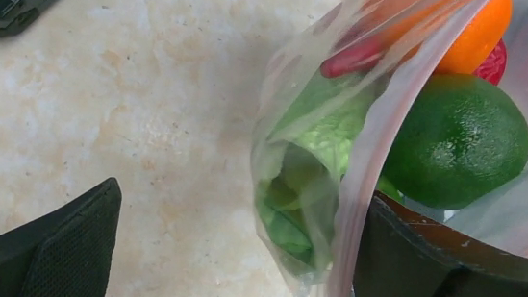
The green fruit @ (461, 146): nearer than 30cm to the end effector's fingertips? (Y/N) Y
